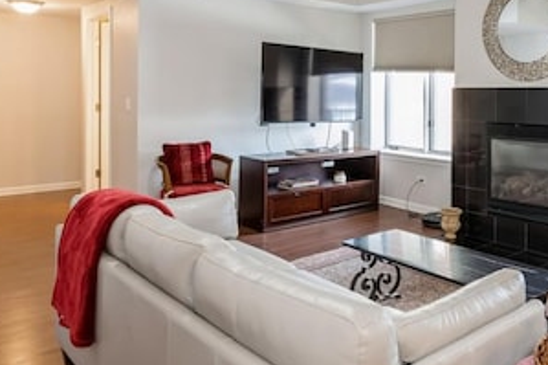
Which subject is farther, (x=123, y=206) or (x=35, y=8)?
(x=35, y=8)

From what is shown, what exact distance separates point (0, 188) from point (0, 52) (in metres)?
1.71

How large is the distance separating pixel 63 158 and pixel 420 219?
4979mm

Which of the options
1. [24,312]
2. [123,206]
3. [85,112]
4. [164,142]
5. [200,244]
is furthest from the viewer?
[85,112]

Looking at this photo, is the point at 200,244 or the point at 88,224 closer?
the point at 200,244

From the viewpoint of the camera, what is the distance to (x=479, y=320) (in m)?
1.58

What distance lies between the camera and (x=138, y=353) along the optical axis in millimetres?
2076

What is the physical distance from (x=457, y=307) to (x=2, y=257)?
14.0ft

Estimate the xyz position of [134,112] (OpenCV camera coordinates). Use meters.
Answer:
(-1.27, -0.69, 5.33)

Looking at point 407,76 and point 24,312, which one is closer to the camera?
point 24,312

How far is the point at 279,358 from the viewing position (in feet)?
4.70

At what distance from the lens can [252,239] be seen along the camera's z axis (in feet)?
16.8

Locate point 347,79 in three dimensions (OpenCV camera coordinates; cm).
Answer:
(86, -120, 601)

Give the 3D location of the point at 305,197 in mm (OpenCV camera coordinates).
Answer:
(354, 137, 5615)

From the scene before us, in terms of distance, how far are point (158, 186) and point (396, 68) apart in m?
2.92

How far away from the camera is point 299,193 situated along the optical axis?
5.55 meters

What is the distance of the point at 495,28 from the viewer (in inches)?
172

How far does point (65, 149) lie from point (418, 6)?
5.14 metres

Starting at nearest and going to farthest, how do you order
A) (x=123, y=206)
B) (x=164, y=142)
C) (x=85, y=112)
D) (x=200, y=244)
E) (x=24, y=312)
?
(x=200, y=244) < (x=123, y=206) < (x=24, y=312) < (x=164, y=142) < (x=85, y=112)

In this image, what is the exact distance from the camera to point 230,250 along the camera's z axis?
6.08ft

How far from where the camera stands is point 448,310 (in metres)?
1.54

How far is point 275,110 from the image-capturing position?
559 cm

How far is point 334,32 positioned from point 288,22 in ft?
2.11
